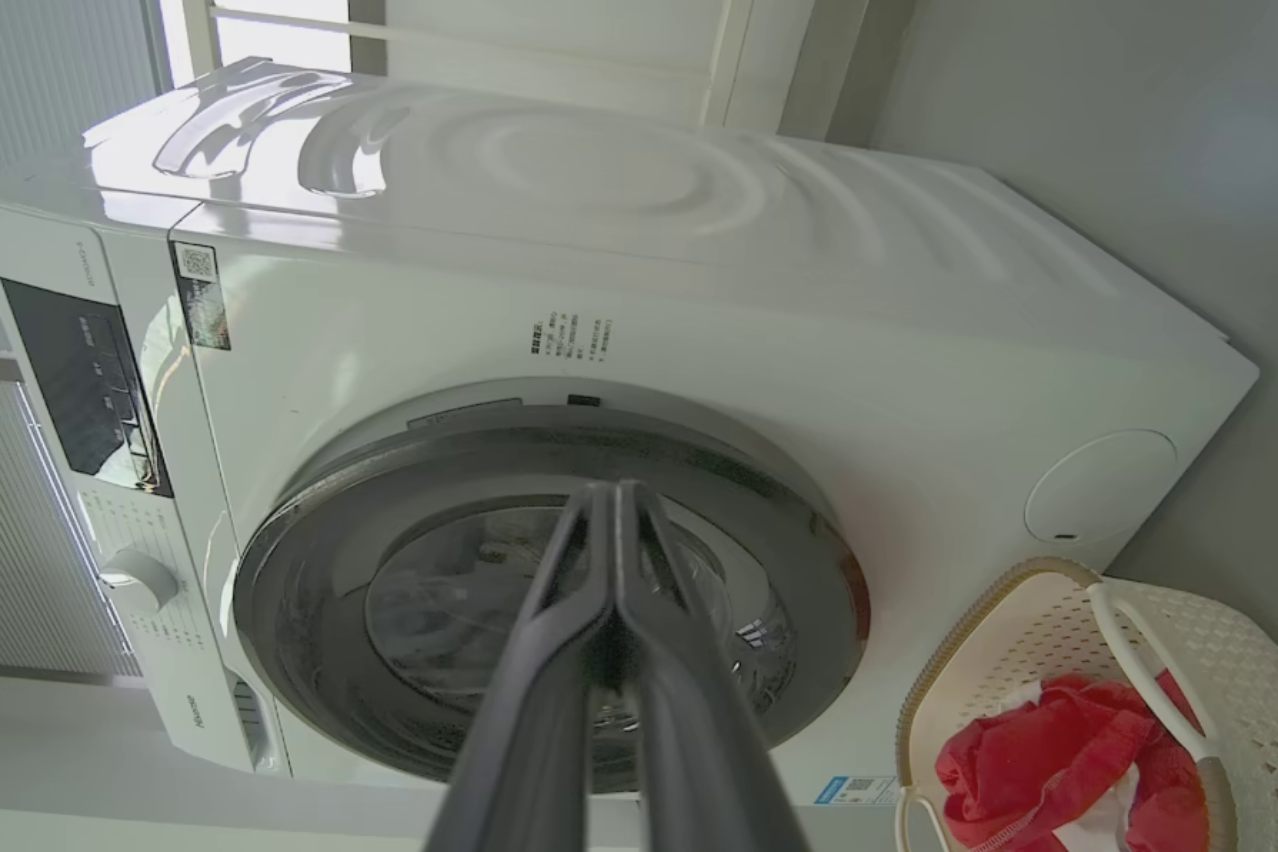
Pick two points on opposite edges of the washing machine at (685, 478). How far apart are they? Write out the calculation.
Physical size ≈ 76.3 cm
Endpoints: (27, 382), (1123, 543)
Size in the image = √((1123 - 27)² + (543 - 382)²) = 1108 px
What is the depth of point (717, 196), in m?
0.537
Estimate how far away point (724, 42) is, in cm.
110.5
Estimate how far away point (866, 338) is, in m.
0.412
